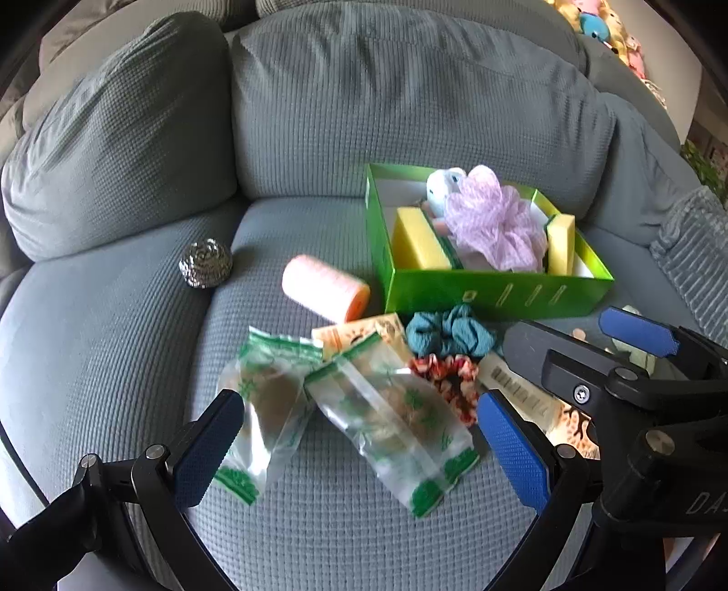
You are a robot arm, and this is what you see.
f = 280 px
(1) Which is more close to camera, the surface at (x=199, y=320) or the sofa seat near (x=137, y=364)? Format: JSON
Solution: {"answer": "sofa seat near (x=137, y=364)"}
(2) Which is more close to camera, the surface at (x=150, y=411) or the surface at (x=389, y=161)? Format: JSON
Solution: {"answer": "surface at (x=150, y=411)"}
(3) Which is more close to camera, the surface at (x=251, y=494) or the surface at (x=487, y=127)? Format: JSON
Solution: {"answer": "surface at (x=251, y=494)"}
